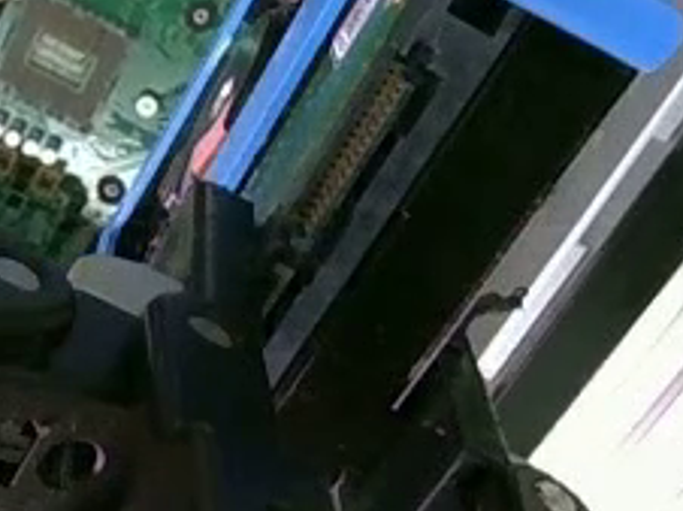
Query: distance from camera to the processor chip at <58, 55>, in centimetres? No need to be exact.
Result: Looks like 43 centimetres.
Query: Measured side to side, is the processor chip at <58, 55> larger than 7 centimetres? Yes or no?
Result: No
